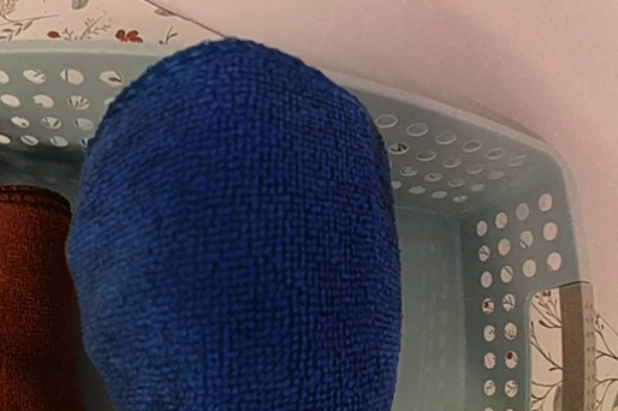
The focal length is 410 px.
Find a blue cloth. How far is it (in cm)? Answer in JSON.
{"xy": [235, 250], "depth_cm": 5.3}
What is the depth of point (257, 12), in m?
0.201
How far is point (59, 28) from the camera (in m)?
0.205
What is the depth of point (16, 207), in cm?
12.4
